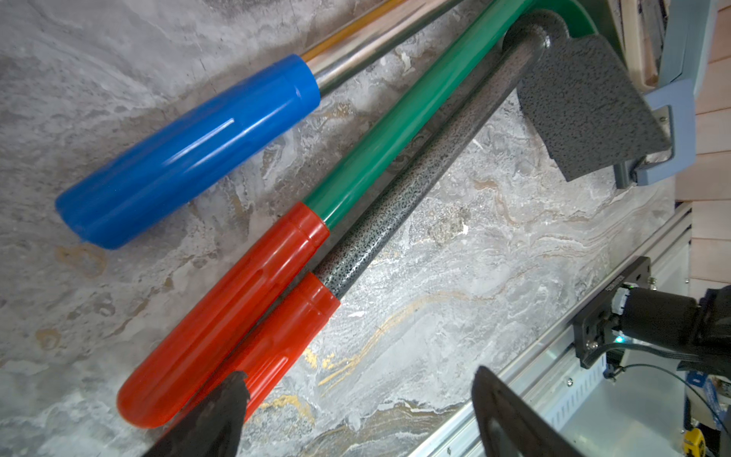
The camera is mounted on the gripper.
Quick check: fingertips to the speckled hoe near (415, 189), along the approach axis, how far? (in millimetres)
84
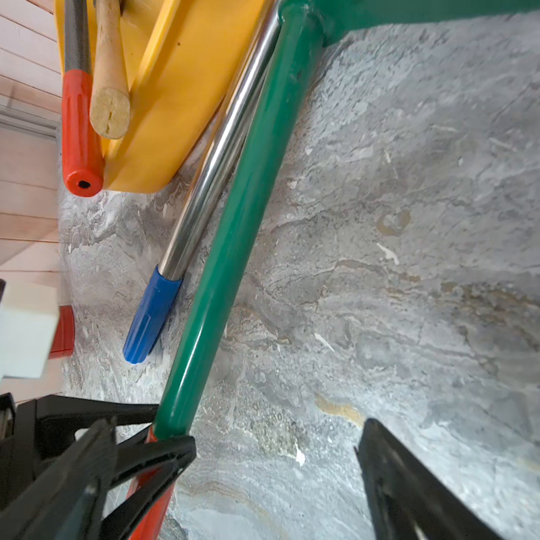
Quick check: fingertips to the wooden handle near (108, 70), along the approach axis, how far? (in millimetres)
150
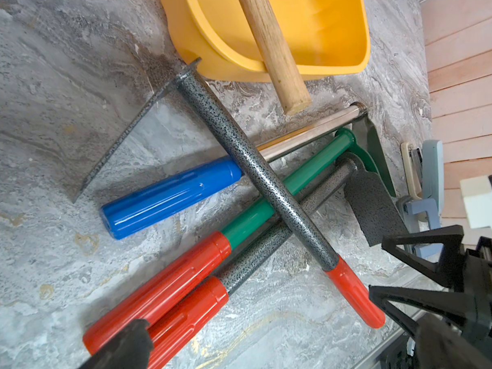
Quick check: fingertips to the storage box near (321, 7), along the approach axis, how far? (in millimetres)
357
